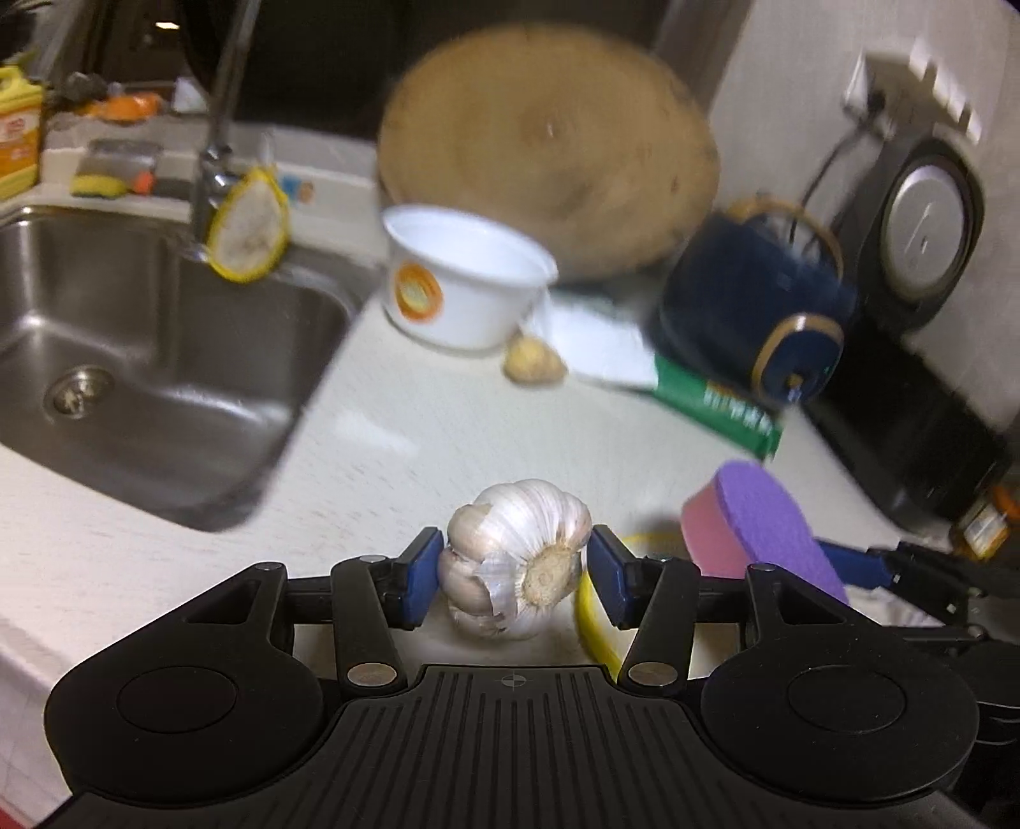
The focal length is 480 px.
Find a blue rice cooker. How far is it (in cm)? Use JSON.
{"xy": [759, 307], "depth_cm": 40.8}
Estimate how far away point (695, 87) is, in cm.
49.5
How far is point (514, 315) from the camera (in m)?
0.364
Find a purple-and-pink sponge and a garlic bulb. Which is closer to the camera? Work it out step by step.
Purple-and-pink sponge: at (759, 530), depth ≈ 18.2 cm
Garlic bulb: at (518, 557), depth ≈ 13.0 cm
Depths: 13.0 < 18.2
Answer: garlic bulb
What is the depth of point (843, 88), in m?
0.432
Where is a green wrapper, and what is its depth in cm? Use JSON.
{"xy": [721, 409], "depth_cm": 41.4}
